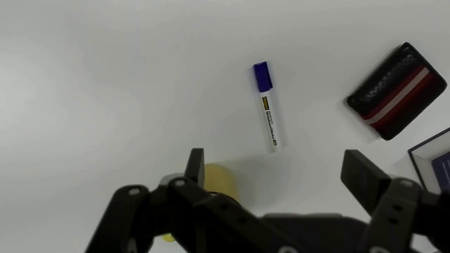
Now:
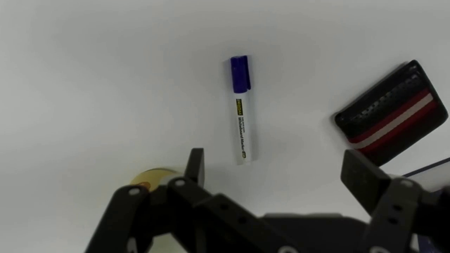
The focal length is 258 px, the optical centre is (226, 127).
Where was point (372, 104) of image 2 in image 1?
[377, 84]
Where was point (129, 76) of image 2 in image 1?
[177, 91]
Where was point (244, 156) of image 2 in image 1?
[275, 144]
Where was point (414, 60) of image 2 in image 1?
[406, 42]
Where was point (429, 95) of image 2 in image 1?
[424, 68]
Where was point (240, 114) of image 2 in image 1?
[267, 108]
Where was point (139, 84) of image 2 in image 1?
[185, 97]
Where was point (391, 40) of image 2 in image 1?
[383, 29]
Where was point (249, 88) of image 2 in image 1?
[271, 86]
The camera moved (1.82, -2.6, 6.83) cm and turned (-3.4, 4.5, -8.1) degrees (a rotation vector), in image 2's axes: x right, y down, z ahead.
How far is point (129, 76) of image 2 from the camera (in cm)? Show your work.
Same point in image 1: (177, 91)
Lens distortion: small
With the camera's turn undone = (177, 91) rotated by (3.4, -4.5, 8.1) degrees = (162, 66)
Shift in x = 162 - 129 = 33 px
Pixels from centre = 162 - 226 = -64 px
Depth = (focal length · move right - pixels from centre · move ahead) / shift = (258 · 1.82 - (-64) · 6.83) / 33 = (469.56 - (-437.12)) / 33 = 906.68 / 33 = 27.5 cm
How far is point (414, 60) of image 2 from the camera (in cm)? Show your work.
Same point in image 1: (406, 42)
Lens distortion: small
With the camera's turn undone = (406, 42) rotated by (3.4, -4.5, 8.1) degrees = (391, 54)
Shift in x = 391 - 414 = -23 px
Pixels from centre = 391 - 226 = 165 px
Depth = (focal length · move right - pixels from centre · move ahead) / shift = (258 · 1.82 - 165 · 6.83) / (-23) = (469.56 - 1126.95) / (-23) = -657.39 / (-23) = 28.6 cm
